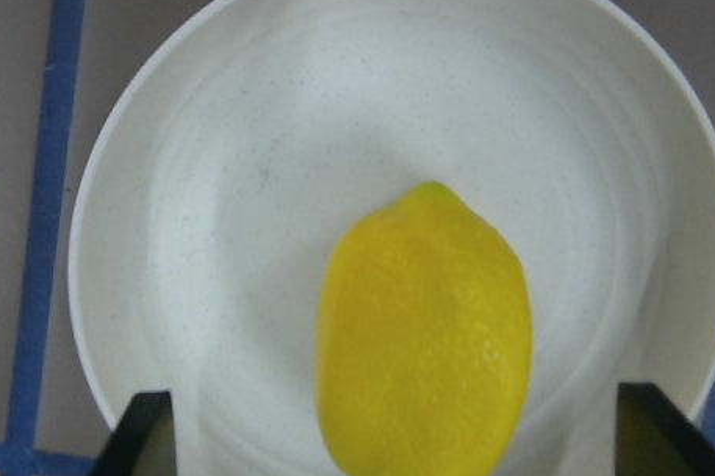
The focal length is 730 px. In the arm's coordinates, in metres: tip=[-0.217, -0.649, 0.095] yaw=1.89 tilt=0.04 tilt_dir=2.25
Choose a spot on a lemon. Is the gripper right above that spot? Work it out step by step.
Lemon: pixel (423, 343)
Going straight down, the gripper lands at: (379, 358)
Gap right in the picture ≈ 0.011 m
Gap up in the picture ≈ 0.005 m
Picture right, in the arm's axes = (cos(yaw), sin(yaw)) = (cos(1.89), sin(1.89)) = (-0.314, 0.949)
Picture up, in the arm's axes = (-sin(yaw), cos(yaw)) = (-0.949, -0.314)
Move = gap right × picture right + gap up × picture up = 0.011 × (-0.314, 0.949) + 0.005 × (-0.949, -0.314) = (-0.008, 0.009) m
Target = tip + move = (-0.217, -0.649) + (-0.008, 0.009) = (-0.225, -0.640) m
Length of the move = √((-0.008)² + 0.009²) = 0.012 m
Lined up (within 0.02 m)? 0.012 < 0.02, so yes
